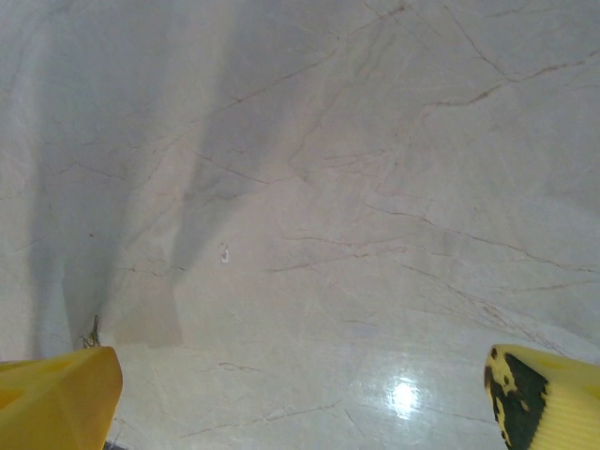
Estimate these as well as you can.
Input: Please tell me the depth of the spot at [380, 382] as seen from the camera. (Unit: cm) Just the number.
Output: 18.6
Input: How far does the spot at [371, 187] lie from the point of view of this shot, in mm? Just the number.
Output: 178
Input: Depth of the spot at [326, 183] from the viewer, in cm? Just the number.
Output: 19.0
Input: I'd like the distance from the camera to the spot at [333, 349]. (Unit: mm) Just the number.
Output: 197
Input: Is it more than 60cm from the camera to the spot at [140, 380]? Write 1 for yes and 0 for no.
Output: 0
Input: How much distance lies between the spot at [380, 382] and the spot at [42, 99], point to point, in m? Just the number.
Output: 0.339
